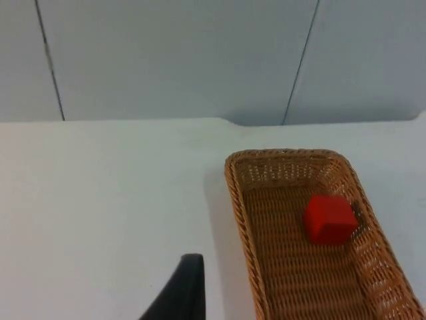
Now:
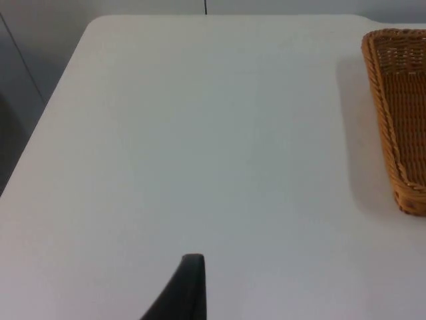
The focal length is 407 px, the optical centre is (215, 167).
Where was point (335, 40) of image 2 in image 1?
[201, 149]
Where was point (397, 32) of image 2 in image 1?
[256, 153]
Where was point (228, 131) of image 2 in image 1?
[93, 278]
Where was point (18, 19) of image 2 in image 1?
out of view
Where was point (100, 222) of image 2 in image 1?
out of view
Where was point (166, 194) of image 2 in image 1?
out of view
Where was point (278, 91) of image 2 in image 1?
[147, 218]
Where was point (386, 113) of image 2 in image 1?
[252, 256]
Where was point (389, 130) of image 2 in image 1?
[257, 277]
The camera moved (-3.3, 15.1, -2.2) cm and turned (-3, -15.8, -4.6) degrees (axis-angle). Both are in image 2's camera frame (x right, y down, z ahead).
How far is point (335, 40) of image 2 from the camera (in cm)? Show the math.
Same point in image 1: (201, 149)
Lens distortion: small
Corrected for the turn = (201, 149) rotated by (3, 15.8, 4.6) degrees = (318, 130)
Parallax in y = 130 - 40 = 90 px
Pixels from centre = 130 - 167 = -37 px
Depth = (focal length * move down - pixels from centre * move ahead) / parallax = (407 * 15.1 - (-37) * (-2.2)) / 90 = (6145.7 - 81.4) / 90 = 6064.3 / 90 = 67.4 cm
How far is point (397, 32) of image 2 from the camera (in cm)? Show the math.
Same point in image 1: (256, 153)
Lens distortion: small
Corrected for the turn = (256, 153) rotated by (3, 15.8, 4.6) degrees = (378, 138)
Parallax in y = 138 - 32 = 106 px
Pixels from centre = 138 - 167 = -29 px
Depth = (focal length * move down - pixels from centre * move ahead) / parallax = (407 * 15.1 - (-29) * (-2.2)) / 106 = (6145.7 - 63.8) / 106 = 6081.9 / 106 = 57.4 cm
